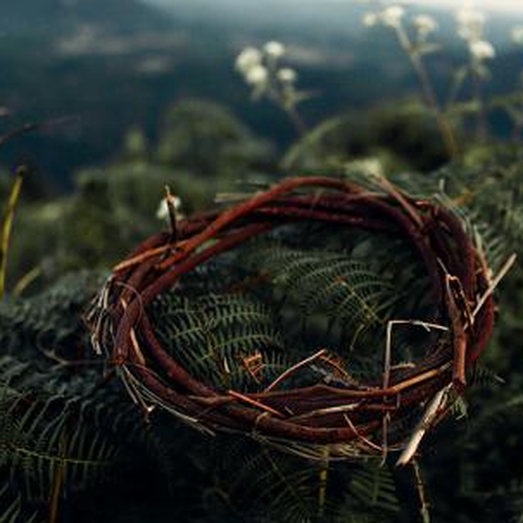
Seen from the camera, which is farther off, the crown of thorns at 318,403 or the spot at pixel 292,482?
The spot at pixel 292,482

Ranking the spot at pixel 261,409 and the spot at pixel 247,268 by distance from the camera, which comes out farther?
The spot at pixel 247,268

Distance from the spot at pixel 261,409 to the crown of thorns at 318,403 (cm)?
~3.0 centimeters

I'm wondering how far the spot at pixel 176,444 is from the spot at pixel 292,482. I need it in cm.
~7.5 centimeters

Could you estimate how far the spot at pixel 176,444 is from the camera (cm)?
~48.4 centimeters

